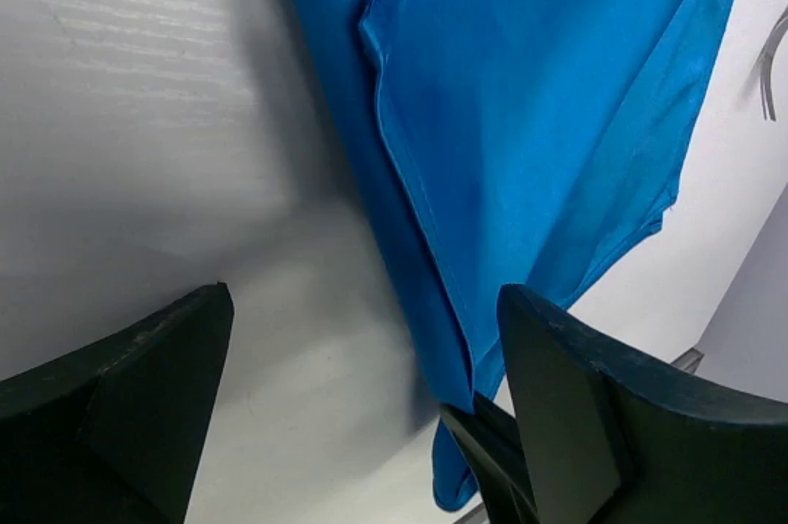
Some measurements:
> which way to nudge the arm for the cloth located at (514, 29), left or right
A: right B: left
A
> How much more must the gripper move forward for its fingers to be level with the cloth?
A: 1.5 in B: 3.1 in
B
